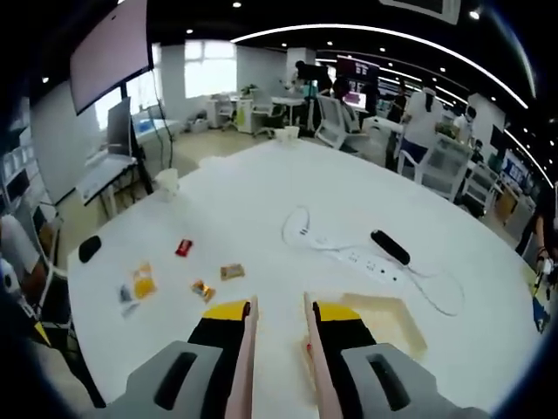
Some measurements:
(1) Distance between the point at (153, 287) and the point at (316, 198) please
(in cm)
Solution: Approx. 46.9 cm
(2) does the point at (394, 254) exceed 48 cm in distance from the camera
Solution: No
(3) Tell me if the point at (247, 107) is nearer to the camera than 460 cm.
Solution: Yes
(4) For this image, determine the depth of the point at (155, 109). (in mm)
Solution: Approx. 3100 mm
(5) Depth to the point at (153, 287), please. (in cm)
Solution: Approx. 27.8 cm
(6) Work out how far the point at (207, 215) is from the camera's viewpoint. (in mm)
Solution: Approx. 454 mm
